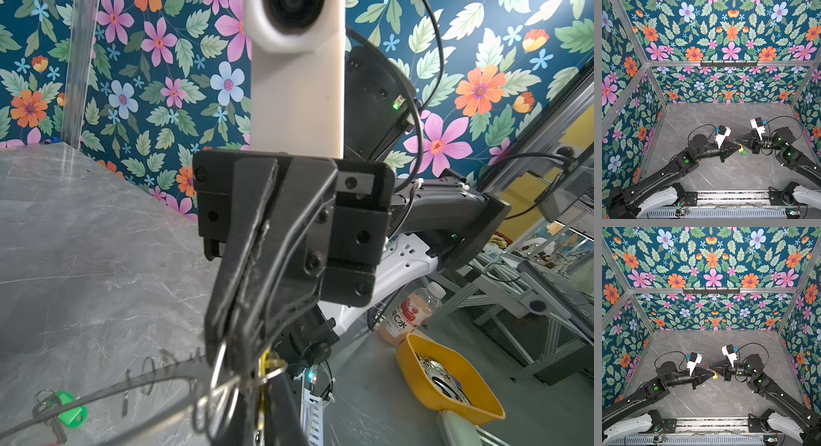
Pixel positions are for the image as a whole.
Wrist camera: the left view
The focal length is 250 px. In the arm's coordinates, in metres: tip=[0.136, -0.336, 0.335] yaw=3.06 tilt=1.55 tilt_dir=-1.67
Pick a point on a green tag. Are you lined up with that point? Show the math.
Green tag: at (74, 418)
Spot straight below the gripper: (259, 370)
Gap right in the picture ≈ -0.091 m
Gap up in the picture ≈ 0.105 m, ignoring height (the point only appears below the landing spot because of the viewpoint)
Picture right, in the arm's axes = (cos(yaw), sin(yaw)) = (cos(3.06), sin(3.06)) = (-0.997, 0.082)
Picture up, in the arm's axes = (-sin(yaw), cos(yaw)) = (-0.082, -0.997)
Move = gap right × picture right + gap up × picture up = -0.091 × (-0.997, 0.082) + 0.105 × (-0.082, -0.997) = (0.082, -0.112) m
Goal = tip + move = (0.136, -0.336) + (0.082, -0.112) = (0.218, -0.448) m
Distance to move = √(0.082² + (-0.112)²) = 0.139 m
Lined up (within 0.02 m)? 0.139 ≥ 0.02, so no
